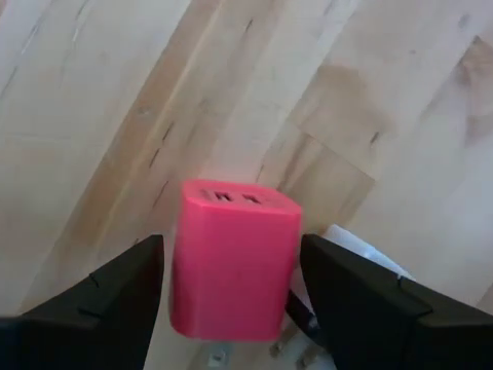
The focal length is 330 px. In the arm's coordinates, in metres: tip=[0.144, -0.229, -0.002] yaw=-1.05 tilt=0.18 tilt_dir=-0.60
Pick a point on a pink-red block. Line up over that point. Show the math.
Pink-red block: pixel (234, 256)
Going straight down, the gripper lands at: (235, 246)
Offset right in the image ≈ -0.006 m
Offset up in the image ≈ 0.007 m, after correcting for the viewing angle (in raw pixels, the point is below the landing spot)
Image right, in the arm's axes = (cos(yaw), sin(yaw)) = (cos(-1.05), sin(-1.05)) = (0.498, -0.867)
Image up, in the arm's axes = (-sin(yaw), cos(yaw)) = (0.867, 0.498)
Move = offset right × image right + offset up × image up = -0.006 × (0.498, -0.867) + 0.007 × (0.867, 0.498) = (0.003, 0.009) m
New position = tip + move = (0.144, -0.229) + (0.003, 0.009) = (0.147, -0.220) m
Distance to move = √(0.003² + 0.009²) = 0.009 m
Already lined up (within 0.02 m)? 0.009 < 0.02, so yes
